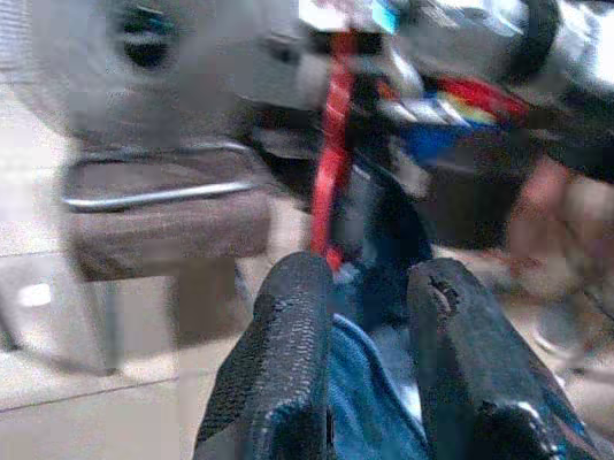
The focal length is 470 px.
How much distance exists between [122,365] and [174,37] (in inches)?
28.50

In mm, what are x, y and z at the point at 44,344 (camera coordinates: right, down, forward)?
(-616, 269, 1111)

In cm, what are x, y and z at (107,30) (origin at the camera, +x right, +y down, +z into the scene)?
(-33.6, -33.7, 80.4)

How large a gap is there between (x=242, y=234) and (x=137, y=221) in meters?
0.207

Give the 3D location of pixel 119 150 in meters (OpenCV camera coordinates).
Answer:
(-0.427, -0.181, 1.079)

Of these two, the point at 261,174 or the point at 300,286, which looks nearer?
the point at 300,286

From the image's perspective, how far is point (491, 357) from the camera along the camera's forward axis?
6.2 centimetres

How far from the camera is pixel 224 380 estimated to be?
64 mm

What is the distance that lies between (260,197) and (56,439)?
62.8 centimetres

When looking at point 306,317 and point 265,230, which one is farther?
point 265,230

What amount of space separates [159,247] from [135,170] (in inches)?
8.02

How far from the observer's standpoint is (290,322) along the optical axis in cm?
6.7

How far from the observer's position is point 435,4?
0.862 feet

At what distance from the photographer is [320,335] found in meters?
0.067

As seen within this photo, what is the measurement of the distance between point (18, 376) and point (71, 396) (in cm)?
13.6

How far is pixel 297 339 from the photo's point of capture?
0.065 meters

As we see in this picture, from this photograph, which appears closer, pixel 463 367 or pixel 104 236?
pixel 463 367

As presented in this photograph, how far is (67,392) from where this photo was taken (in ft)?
3.332

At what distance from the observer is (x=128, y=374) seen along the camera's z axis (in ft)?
3.493

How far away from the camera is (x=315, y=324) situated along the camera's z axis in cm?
6.8
